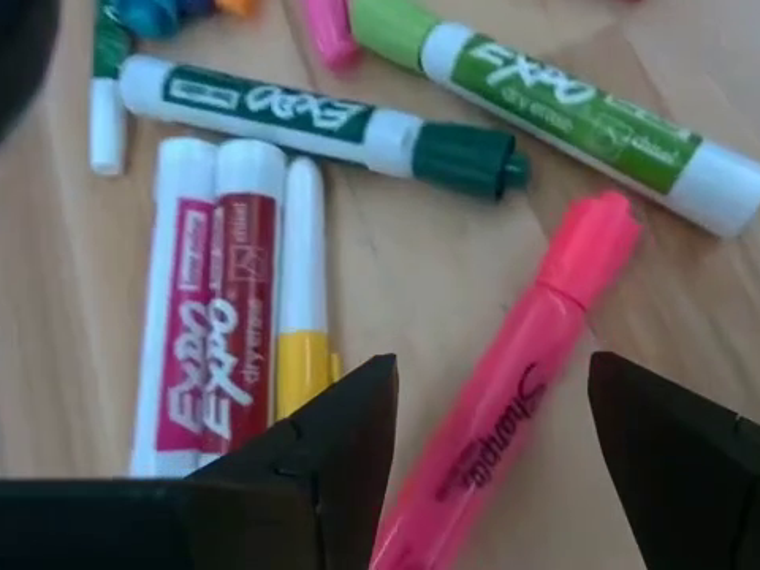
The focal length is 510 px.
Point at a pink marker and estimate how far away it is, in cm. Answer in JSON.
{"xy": [515, 395], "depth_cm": 11.5}
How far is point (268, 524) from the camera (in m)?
0.048
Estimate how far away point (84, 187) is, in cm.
16.1
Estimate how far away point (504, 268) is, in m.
0.135
